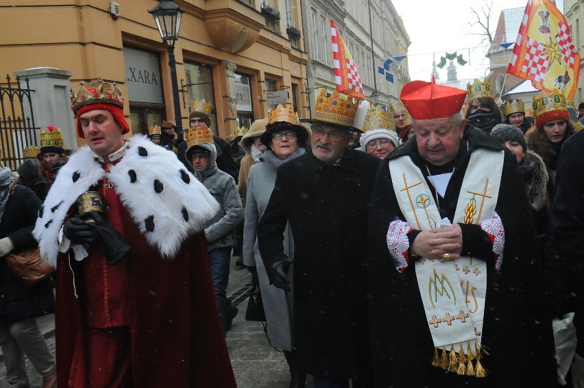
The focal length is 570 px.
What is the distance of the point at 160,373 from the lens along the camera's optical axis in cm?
308

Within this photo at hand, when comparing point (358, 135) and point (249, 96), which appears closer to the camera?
point (358, 135)

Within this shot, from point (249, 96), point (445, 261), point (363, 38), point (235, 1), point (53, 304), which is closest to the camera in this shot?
point (445, 261)

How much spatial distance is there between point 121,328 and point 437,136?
76.5 inches

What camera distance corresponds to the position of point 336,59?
7023mm

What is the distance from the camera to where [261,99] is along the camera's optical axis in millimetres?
19156

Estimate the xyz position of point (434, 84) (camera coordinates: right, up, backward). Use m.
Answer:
(0.70, 0.54, -2.77)

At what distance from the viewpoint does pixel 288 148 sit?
4535 millimetres

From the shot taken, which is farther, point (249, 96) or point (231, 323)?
point (249, 96)

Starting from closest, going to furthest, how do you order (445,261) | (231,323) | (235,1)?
(445,261), (231,323), (235,1)

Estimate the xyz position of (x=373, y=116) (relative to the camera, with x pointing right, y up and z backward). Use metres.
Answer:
(0.83, 0.78, -5.70)

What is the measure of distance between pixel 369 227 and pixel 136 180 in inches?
51.4

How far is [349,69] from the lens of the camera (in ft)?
22.1

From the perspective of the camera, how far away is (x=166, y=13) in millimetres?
8984

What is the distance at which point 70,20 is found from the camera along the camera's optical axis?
1019 cm

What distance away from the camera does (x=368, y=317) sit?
342 cm

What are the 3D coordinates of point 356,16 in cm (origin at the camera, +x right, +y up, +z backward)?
(444, 1228, -3922)

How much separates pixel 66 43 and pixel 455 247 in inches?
374

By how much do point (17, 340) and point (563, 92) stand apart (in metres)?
6.95

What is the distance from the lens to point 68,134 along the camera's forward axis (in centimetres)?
878

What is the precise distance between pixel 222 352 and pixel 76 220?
3.72 ft

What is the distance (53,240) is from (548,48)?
7.27 metres
